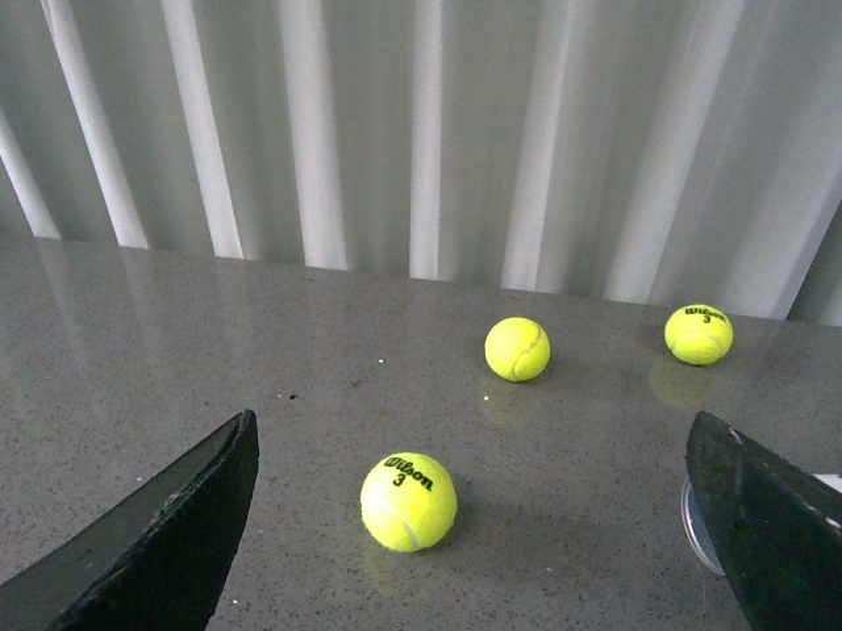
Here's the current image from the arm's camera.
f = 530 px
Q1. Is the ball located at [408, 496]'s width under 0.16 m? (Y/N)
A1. Y

